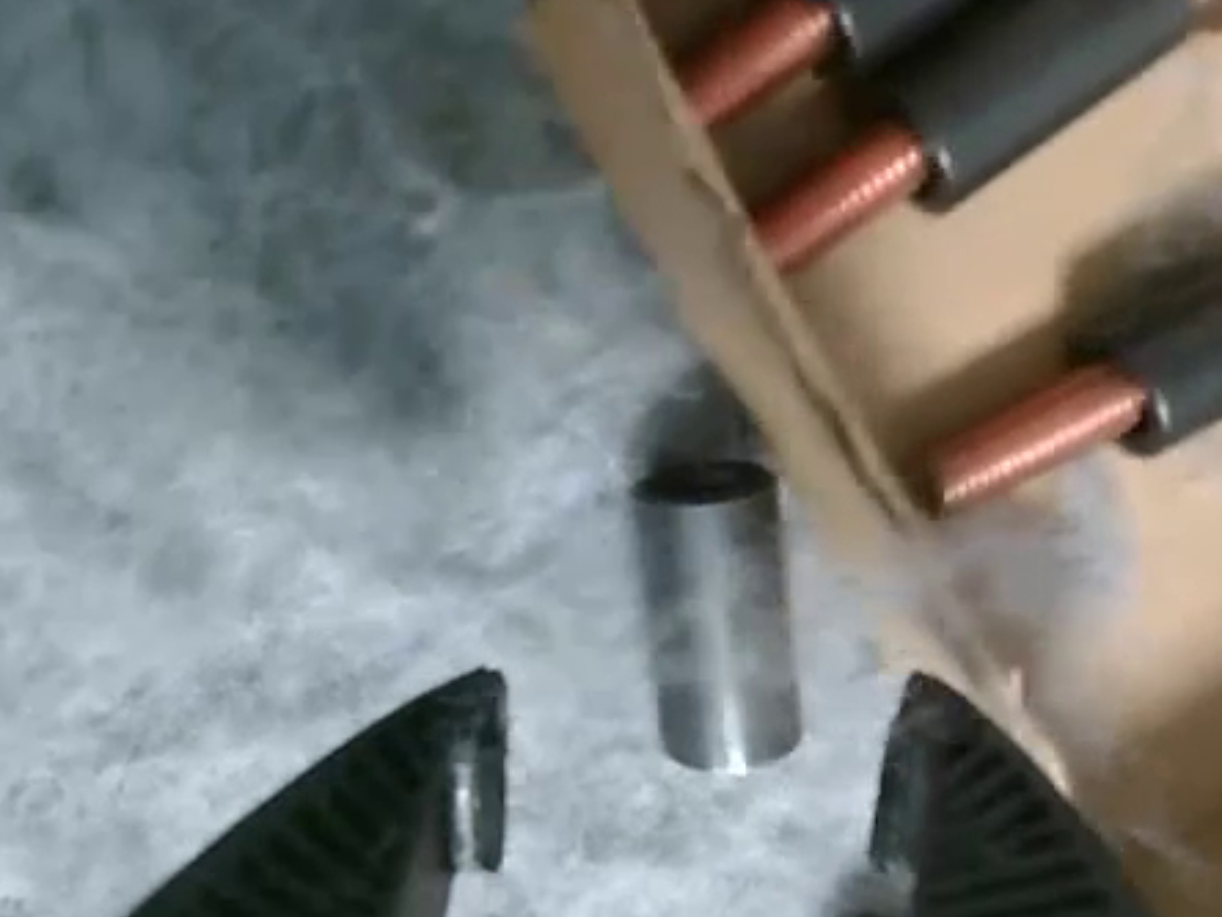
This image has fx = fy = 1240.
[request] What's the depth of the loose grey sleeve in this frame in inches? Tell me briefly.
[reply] Around 6.0 inches.
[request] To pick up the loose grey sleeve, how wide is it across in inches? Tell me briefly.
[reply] Close to 0.7 inches.
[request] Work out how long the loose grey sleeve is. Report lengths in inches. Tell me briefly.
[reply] It comes to about 1.5 inches.
